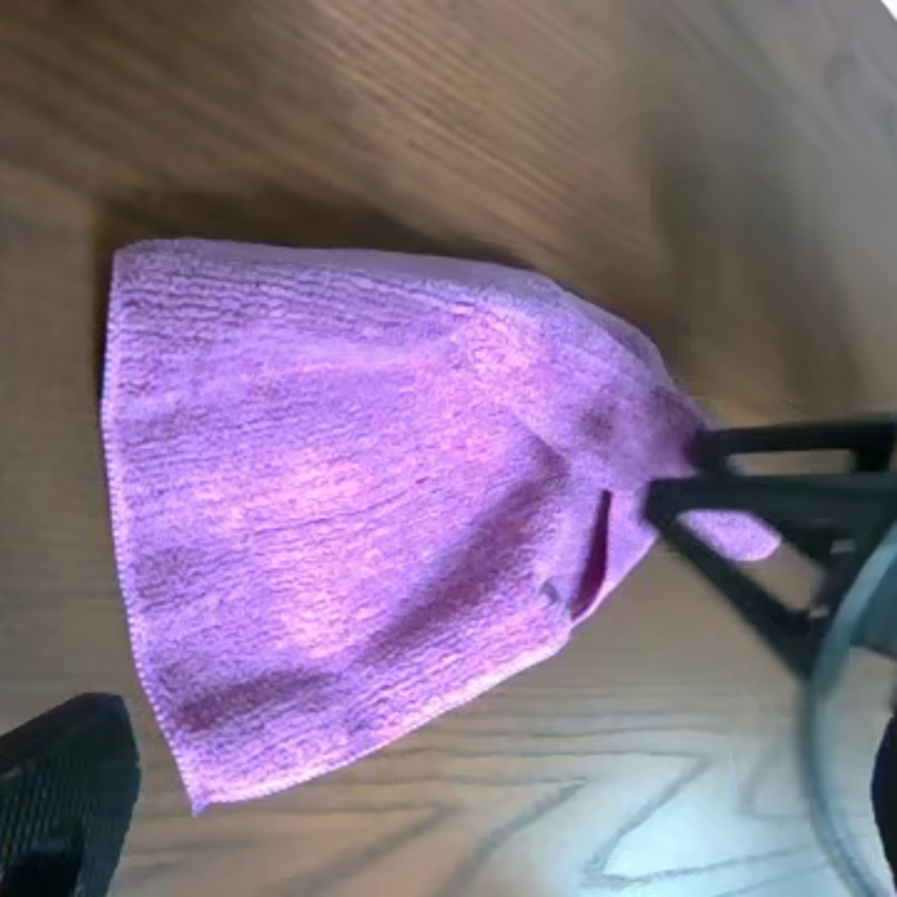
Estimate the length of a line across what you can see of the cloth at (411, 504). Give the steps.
True size ≈ 17.1 cm
Opposite edges: (385, 254), (434, 715)
Apparent size = √((434 − 385)² + (715 − 254)²) = 464 px
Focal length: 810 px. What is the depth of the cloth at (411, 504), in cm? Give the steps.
Distance from the camera = focal length × true size / apparent size = 810 × 17.1 / 464 = 29.9 cm
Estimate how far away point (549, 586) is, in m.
0.343
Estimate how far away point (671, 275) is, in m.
0.426
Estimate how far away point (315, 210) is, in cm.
28.1
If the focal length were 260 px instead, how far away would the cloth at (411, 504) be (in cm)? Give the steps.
Distance from the camera = focal length × true size / apparent size = 260 × 17.1 / 464 = 9.6 cm
